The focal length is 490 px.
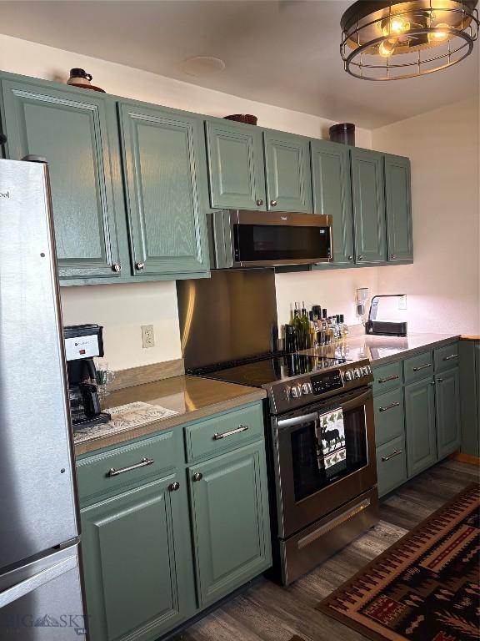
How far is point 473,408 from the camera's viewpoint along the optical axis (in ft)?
11.4

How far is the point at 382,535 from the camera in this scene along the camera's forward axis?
8.79ft

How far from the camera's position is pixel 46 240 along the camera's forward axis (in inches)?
53.1

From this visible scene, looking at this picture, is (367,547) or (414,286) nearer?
(367,547)

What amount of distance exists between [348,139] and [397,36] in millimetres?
1756

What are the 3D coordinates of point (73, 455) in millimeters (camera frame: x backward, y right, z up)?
(-1435, -484, -392)

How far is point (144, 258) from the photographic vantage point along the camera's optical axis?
2.22 metres

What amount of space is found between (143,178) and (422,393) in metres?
2.20

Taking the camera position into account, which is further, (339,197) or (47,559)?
(339,197)

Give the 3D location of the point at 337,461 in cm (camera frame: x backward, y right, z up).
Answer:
(-251, 50, -72)

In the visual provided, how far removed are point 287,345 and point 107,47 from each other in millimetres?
1966

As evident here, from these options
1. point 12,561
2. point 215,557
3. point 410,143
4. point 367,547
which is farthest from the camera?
point 410,143

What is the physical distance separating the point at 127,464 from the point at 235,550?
2.35 feet

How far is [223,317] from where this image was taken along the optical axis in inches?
115

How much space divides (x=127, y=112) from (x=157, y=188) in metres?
0.34

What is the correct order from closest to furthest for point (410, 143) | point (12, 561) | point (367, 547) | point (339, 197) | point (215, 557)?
point (12, 561)
point (215, 557)
point (367, 547)
point (339, 197)
point (410, 143)

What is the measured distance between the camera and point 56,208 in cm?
194

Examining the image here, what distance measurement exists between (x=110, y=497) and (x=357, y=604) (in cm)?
121

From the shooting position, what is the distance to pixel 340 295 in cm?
382

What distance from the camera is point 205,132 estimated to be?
2.45 meters

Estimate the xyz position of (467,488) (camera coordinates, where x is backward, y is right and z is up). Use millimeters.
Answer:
(-3158, 1461, -1076)

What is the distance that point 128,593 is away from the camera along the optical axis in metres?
1.78

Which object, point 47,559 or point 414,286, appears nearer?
point 47,559
